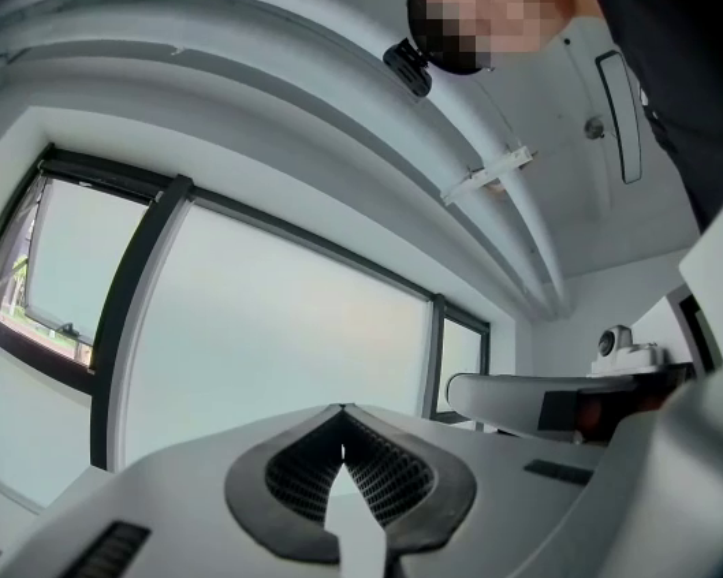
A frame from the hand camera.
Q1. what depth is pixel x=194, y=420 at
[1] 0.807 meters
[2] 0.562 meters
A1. 2

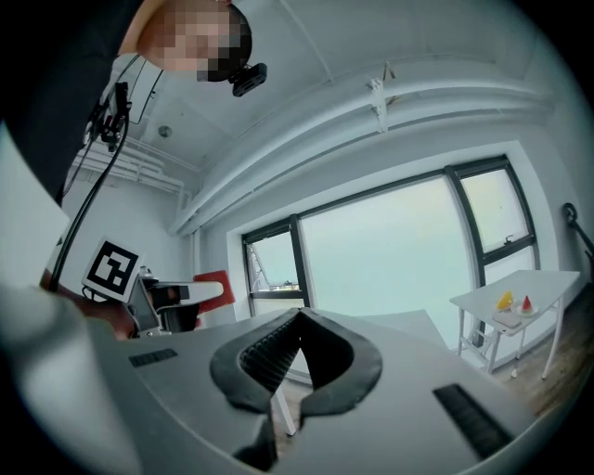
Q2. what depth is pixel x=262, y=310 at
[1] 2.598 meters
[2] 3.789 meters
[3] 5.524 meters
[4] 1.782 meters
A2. 4

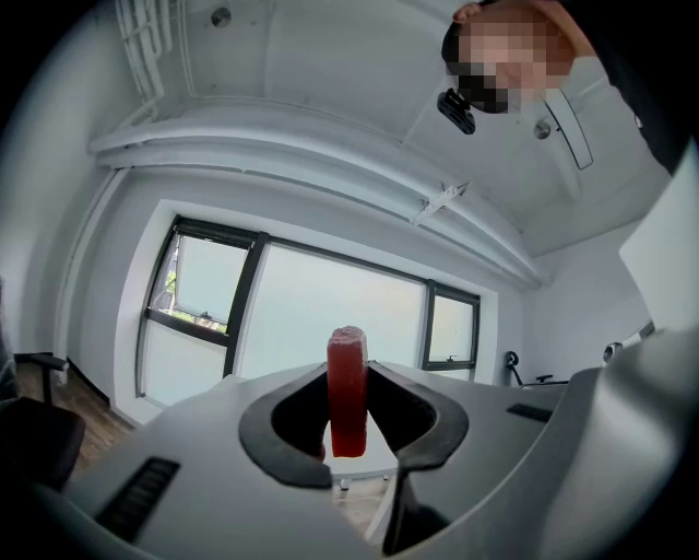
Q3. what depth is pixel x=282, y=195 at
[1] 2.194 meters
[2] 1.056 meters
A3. 2

